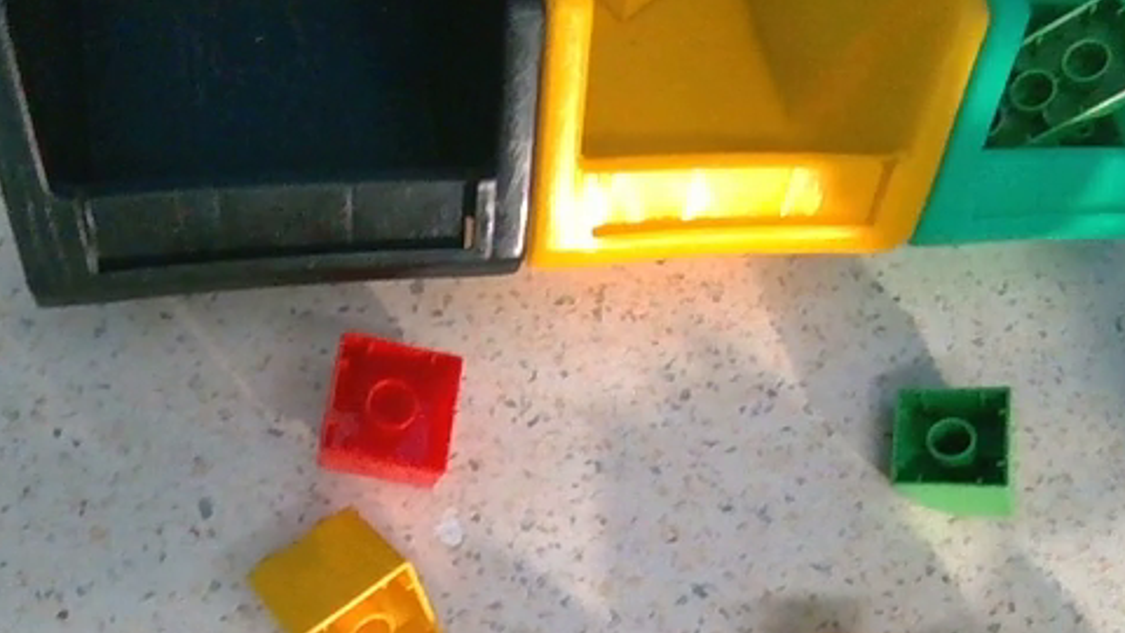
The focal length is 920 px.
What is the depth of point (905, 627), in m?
0.270
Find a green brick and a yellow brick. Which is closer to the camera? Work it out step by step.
Green brick: pixel (950, 460), depth ≈ 26.8 cm
Yellow brick: pixel (345, 596), depth ≈ 20.6 cm
Compare the depths: 20.6 < 26.8
Closer to the camera: yellow brick
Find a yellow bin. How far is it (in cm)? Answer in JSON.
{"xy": [767, 26], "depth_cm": 30.9}
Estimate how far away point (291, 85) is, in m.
0.269
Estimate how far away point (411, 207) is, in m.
0.226
